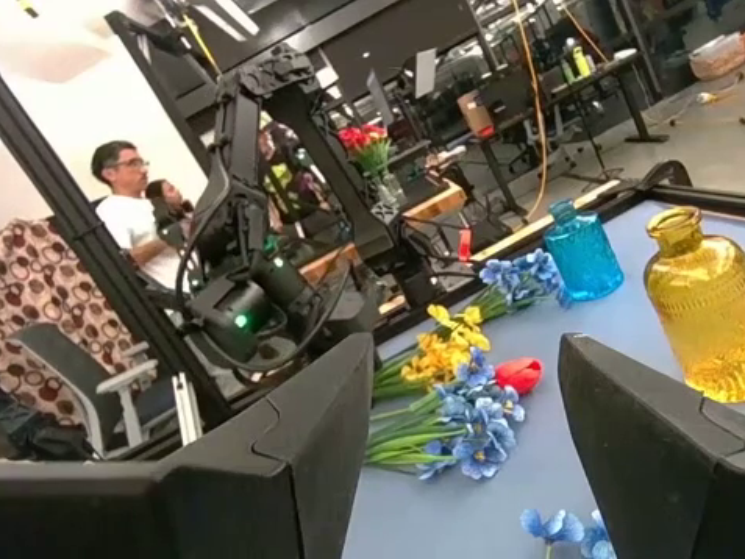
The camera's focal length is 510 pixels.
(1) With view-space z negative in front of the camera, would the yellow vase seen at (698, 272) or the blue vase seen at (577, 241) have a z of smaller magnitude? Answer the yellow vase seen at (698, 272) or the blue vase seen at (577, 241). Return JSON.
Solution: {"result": "the yellow vase"}
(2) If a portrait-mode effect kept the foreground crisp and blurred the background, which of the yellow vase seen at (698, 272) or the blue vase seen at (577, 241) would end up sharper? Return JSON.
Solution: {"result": "the yellow vase"}
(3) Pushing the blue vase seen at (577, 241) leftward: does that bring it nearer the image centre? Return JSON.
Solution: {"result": "yes"}
